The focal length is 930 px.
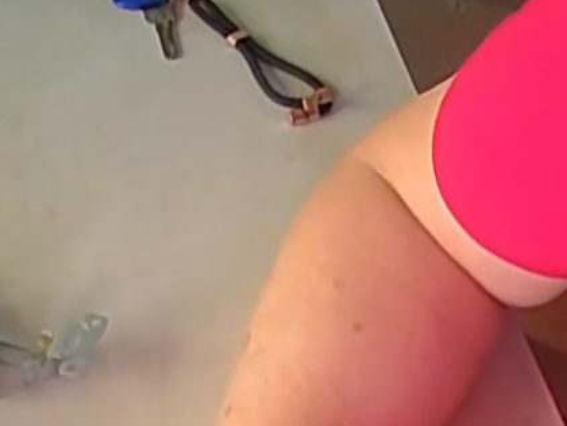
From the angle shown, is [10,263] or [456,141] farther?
[10,263]

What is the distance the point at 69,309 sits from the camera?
457mm

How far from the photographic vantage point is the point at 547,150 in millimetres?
332

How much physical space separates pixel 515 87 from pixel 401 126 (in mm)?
84

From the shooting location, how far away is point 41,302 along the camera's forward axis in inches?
17.92

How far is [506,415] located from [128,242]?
0.660 feet

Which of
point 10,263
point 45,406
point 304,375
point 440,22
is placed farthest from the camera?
point 440,22

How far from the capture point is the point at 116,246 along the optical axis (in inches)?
18.75

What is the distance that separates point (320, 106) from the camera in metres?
0.555

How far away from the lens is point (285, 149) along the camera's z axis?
0.536 m

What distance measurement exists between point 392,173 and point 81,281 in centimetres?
16.7

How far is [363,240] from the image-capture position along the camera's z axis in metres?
0.386

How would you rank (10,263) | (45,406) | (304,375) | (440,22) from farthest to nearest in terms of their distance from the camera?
(440,22) > (10,263) > (45,406) > (304,375)

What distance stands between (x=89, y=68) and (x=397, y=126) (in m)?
0.227

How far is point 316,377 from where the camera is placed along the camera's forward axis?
14.10 inches

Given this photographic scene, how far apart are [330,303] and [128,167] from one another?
0.178 meters

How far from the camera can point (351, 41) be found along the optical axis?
0.598 metres

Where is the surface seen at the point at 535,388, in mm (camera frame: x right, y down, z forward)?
(112, 78, 427)

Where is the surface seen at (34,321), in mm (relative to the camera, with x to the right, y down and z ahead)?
(-121, 52, 449)

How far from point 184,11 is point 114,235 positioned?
7.97 inches

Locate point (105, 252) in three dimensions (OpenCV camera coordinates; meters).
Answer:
(-0.091, 0.020, 0.474)

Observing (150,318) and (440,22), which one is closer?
(150,318)

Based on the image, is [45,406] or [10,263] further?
[10,263]
